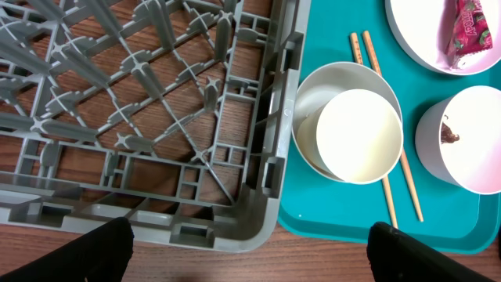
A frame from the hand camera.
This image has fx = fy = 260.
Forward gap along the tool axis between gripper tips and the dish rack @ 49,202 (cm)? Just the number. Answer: 6.7
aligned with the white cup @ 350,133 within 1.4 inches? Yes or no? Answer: no
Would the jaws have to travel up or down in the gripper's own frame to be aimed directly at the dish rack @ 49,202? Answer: down
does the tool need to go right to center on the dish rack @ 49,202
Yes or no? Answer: no
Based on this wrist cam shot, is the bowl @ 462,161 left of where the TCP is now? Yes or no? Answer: no
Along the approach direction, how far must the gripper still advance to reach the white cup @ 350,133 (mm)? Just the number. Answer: 117
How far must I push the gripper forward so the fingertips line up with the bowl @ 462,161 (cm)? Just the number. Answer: 19.5
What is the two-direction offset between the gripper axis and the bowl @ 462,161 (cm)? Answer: right by 25.7, down by 8.4
